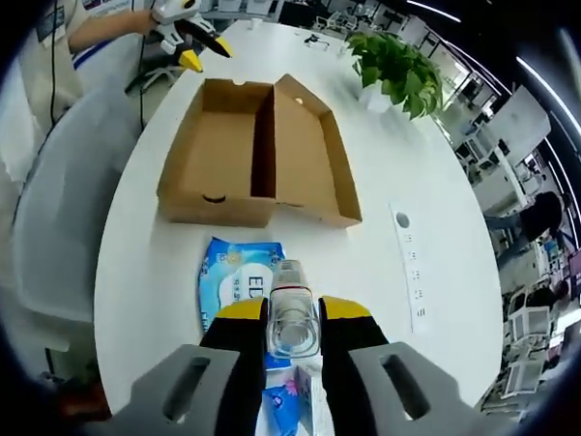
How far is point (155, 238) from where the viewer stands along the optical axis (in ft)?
0.872

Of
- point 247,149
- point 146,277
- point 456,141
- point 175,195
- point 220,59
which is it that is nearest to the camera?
point 175,195

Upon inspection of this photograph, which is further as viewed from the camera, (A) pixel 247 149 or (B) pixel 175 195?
(A) pixel 247 149

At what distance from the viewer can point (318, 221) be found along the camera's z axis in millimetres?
353

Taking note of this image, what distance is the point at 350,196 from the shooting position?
1.150 ft

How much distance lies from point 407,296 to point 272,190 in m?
0.326

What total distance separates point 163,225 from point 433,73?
2.518ft

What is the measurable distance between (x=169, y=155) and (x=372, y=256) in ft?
1.228

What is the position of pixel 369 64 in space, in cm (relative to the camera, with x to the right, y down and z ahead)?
(23.9, -46.2, 45.0)

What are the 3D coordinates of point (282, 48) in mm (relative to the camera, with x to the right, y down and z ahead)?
(-40, -794, 713)

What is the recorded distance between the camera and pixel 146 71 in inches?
55.00

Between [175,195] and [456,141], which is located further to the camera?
[456,141]

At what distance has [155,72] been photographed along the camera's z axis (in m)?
1.391

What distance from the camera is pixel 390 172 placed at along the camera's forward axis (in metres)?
0.473

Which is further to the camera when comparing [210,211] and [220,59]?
[220,59]

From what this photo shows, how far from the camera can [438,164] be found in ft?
1.941

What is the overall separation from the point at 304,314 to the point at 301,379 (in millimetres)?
190

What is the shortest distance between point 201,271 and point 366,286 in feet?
0.869

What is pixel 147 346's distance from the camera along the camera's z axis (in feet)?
0.634

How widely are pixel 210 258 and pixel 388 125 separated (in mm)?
676

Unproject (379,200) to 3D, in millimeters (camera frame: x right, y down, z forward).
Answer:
(196, -37, 418)

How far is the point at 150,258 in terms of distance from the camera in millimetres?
251

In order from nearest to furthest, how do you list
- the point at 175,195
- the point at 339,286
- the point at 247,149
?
the point at 175,195, the point at 339,286, the point at 247,149
